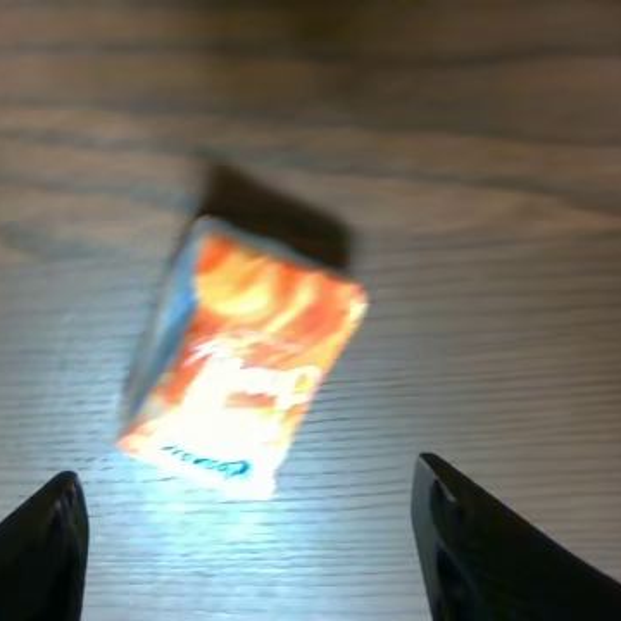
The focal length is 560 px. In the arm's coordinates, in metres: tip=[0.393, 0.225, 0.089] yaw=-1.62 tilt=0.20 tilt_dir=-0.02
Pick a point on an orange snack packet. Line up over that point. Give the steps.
Orange snack packet: pixel (261, 313)
Going straight down, the gripper lands at: (237, 383)
Gap right in the image: about 0.006 m
Gap up in the image: about 0.019 m
Image right, in the arm's axes = (cos(yaw), sin(yaw)) = (cos(-1.62), sin(-1.62)) = (-0.049, -0.999)
Image up, in the arm's axes = (-sin(yaw), cos(yaw)) = (0.999, -0.049)
Move = gap right * image right + gap up * image up = 0.006 * (-0.049, -0.999) + 0.019 * (0.999, -0.049) = (0.019, -0.007) m
New position = tip + move = (0.393, 0.225) + (0.019, -0.007) = (0.412, 0.218) m
Distance to move = sqrt(0.019^2 + (-0.007)^2) = 0.02025 m
Lined up already (within 0.02 m)? 0.02025 >= 0.02, so no
